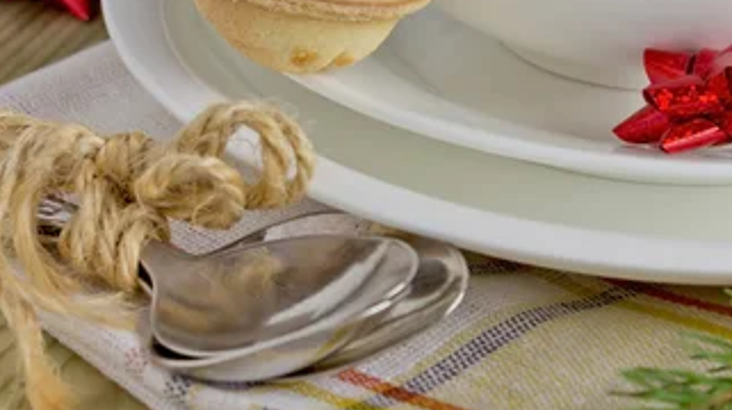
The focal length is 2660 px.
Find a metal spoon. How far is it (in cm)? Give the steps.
Pixel: (265, 288)
Opposite edges: (51, 228), (411, 279)
Apparent size = √((411 - 51)² + (279 - 228)²) = 364 px
Physical size ≈ 5.5 cm
Distance from the camera = focal length × physical size / apparent size = 2660 × 5.5 / 364 = 40.2 cm
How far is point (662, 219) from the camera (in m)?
0.42
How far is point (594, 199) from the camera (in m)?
0.42
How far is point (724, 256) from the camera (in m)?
0.40
